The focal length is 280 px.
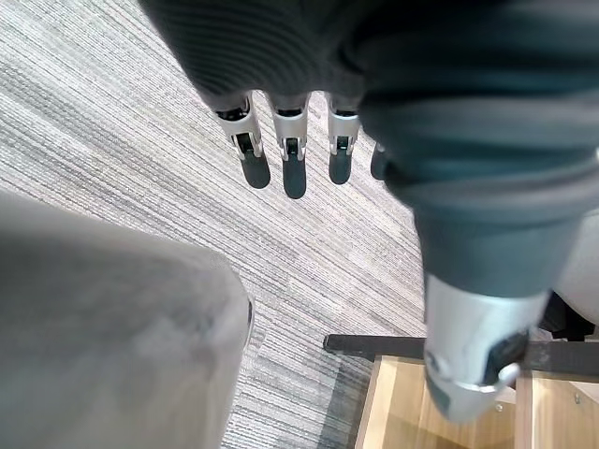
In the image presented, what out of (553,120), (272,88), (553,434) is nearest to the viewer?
(553,120)

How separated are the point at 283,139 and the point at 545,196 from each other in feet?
0.389

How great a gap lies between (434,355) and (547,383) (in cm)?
23.5

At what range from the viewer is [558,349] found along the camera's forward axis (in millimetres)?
201

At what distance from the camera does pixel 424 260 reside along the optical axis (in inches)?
2.23

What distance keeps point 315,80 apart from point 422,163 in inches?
1.45

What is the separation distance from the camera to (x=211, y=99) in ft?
0.274

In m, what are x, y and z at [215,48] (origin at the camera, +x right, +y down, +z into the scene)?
(-0.019, -0.039, 0.060)

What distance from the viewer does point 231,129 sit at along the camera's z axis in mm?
142

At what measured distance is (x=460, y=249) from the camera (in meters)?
0.048

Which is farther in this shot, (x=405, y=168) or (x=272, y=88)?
(x=272, y=88)

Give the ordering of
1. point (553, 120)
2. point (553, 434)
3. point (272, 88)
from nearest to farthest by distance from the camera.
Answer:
1. point (553, 120)
2. point (272, 88)
3. point (553, 434)

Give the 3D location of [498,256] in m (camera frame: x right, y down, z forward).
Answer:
(0.031, 0.004, 0.046)

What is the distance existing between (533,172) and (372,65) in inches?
1.20

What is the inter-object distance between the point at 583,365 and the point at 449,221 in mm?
236

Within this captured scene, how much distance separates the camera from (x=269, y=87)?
0.242ft

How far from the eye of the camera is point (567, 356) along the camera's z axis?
0.197m

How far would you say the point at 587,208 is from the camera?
0.043m

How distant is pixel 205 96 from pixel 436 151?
2.71 inches

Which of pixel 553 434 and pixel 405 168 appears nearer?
pixel 405 168

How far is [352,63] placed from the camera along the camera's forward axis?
0.174ft

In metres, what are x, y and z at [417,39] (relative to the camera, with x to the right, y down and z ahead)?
(0.016, -0.028, 0.041)
